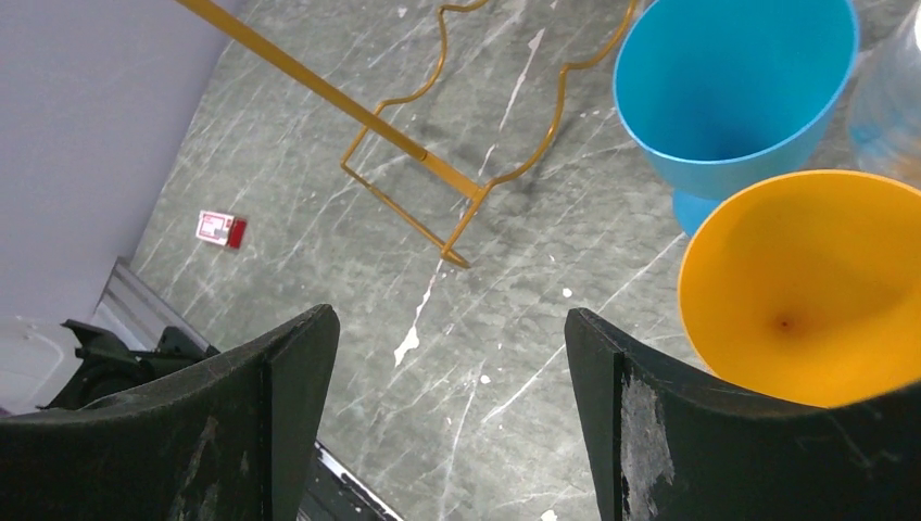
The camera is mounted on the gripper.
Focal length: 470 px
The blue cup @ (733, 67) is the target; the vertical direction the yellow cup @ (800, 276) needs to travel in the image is up.
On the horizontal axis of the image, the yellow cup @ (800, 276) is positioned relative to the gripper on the right.
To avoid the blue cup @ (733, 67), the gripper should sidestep left.
